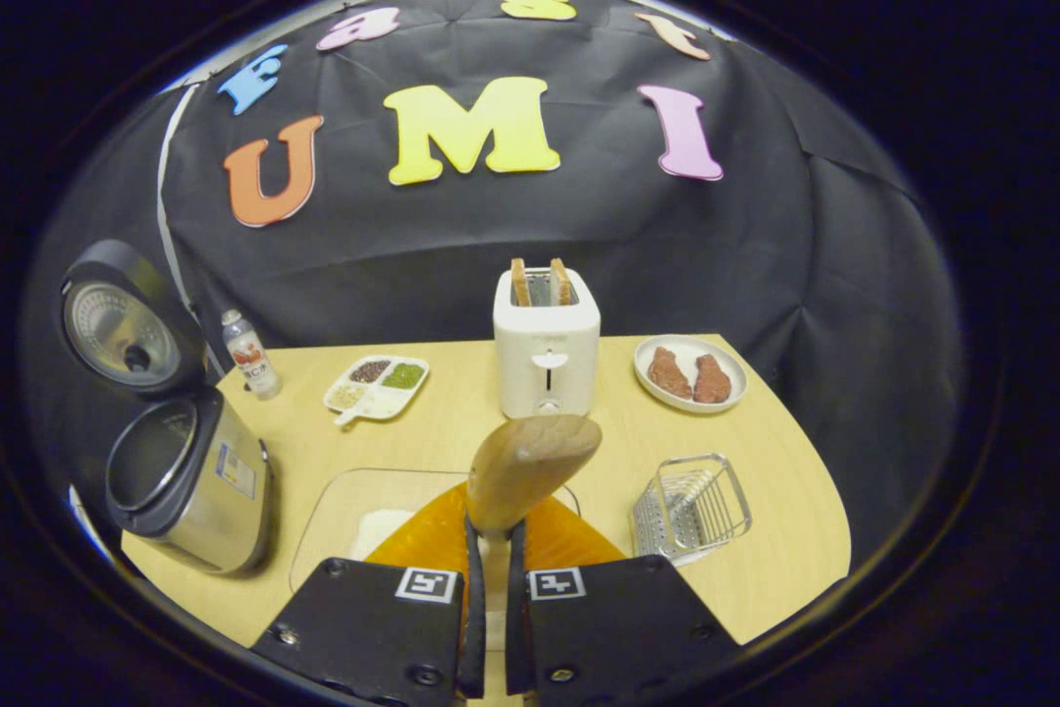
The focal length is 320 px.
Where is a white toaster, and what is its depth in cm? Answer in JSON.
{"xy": [544, 332], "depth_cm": 33.7}
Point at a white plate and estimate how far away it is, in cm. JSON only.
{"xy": [683, 345], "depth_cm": 50.3}
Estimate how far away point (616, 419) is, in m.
0.400
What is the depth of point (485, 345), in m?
0.611
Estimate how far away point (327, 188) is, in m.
0.543
